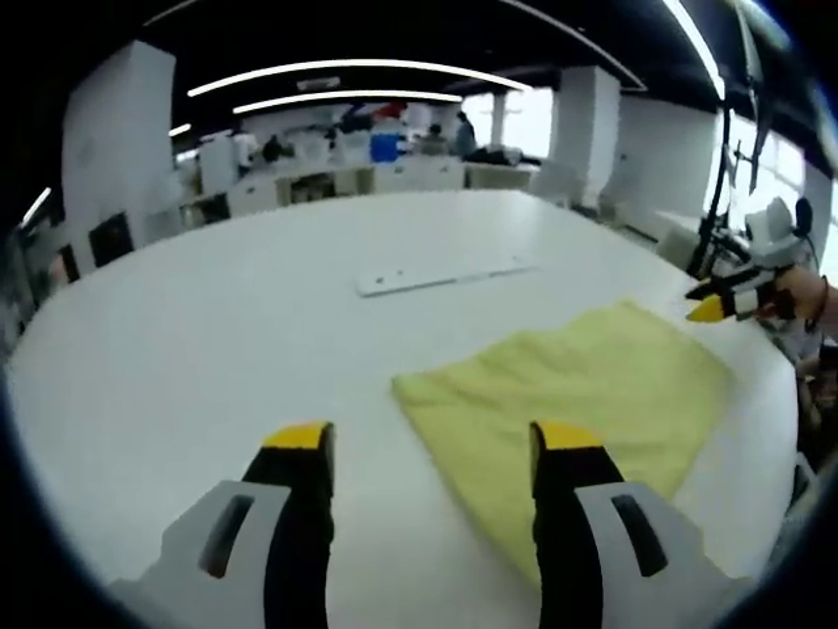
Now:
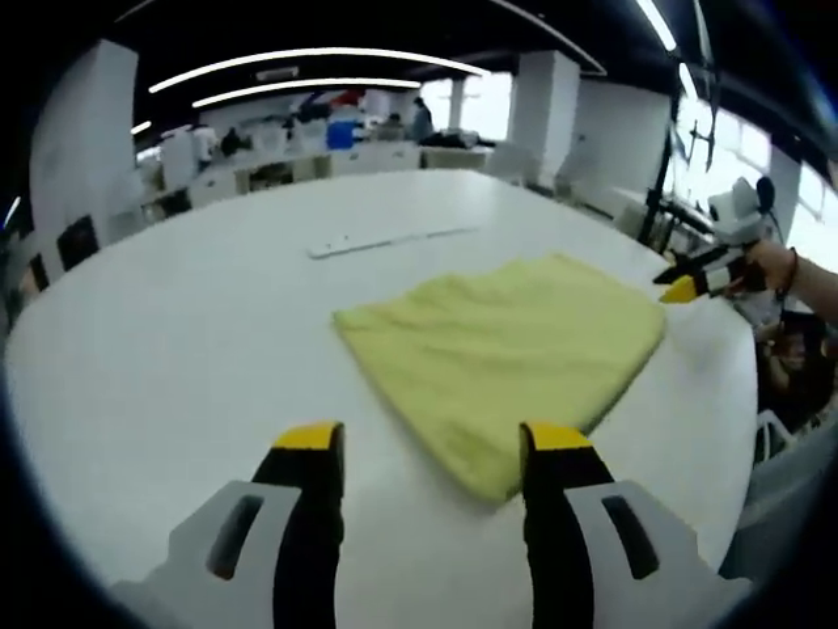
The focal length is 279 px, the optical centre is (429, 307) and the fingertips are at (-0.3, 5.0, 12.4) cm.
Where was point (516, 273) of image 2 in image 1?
[587, 327]
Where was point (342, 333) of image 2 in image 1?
[404, 407]
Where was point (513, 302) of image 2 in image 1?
[588, 367]
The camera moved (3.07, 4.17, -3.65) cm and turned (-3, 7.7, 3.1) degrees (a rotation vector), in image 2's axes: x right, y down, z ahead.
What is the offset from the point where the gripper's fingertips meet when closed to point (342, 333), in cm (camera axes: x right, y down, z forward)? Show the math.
In image 1: (404, 407)
Lens distortion: small
Without the rotation = (404, 407) rotated by (3, -7.7, -3.1) degrees = (371, 395)
Parallax in y = 395 − 333 = 62 px
Pixels from centre = 395 − 307 = 88 px
Depth = (focal length × move down − pixels from centre × move ahead) ÷ parallax = (279 × 4.17 − 88 × (-3.65)) ÷ 62 = (1163.43 − (-321.2)) ÷ 62 = 1484.63 ÷ 62 = 23.9 cm
Right of the camera ≈ -7.8 cm
Down from the camera ≈ 2.3 cm
Offset = (right, down, depth) − fingertips = (-7.8, 2.3, 23.9) − (-0.3, 5.0, 12.4) = (-7.5, -2.7, 11.5) cm
Between the fingers? no
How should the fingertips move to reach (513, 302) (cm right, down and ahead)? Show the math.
In image 1: (588, 367)
Lens distortion: too large to triangulate
Depth by eye ≈ 29.1 cm
Right of the camera ≈ 9.0 cm
Down from the camera ≈ -0.6 cm
Offset = (right, down, depth) − fingertips = (9.0, -0.6, 29.1) − (-0.3, 5.0, 12.4) = (9.3, -5.6, 16.7) cm
Between the fingers? no
